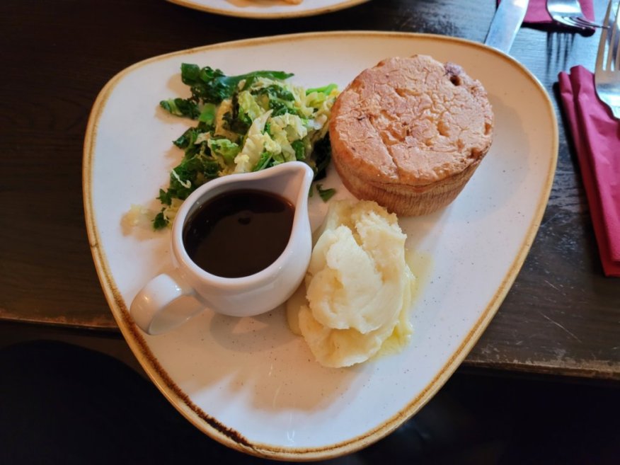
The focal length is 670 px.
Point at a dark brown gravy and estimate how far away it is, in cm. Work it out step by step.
Pixel: (239, 233)
Edge pixels: (187, 250), (294, 211)
Span in pixels = √((294 - 187)² + (250 - 211)²) = 114 px
Real span ≈ 6.5 cm
Distance = focal length × real span / span in pixels = 670 × 6.5 / 114 = 38.2 cm
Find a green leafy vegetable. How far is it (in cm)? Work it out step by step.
Pixel: (245, 128)
Edge pixels: (177, 146), (334, 100)
Span in pixels = √((334 - 177)² + (146 - 100)²) = 164 px
Real span ≈ 11.4 cm
Distance = focal length × real span / span in pixels = 670 × 11.4 / 164 = 46.6 cm
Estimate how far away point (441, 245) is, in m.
0.43
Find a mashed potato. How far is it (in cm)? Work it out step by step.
Pixel: (354, 286)
Edge pixels: (340, 366), (370, 202)
Span in pixels = √((370 - 340)² + (366 - 202)²) = 167 px
Real span ≈ 9.5 cm
Distance = focal length × real span / span in pixels = 670 × 9.5 / 167 = 38.1 cm
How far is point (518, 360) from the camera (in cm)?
39.4
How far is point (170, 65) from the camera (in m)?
0.51
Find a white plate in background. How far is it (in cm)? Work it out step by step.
Pixel: (260, 350)
Edge pixels: (112, 304), (550, 184)
Span in pixels = √((550 - 112)² + (304 - 184)²) = 454 px
Real span ≈ 28.7 cm
Distance = focal length × real span / span in pixels = 670 × 28.7 / 454 = 42.4 cm
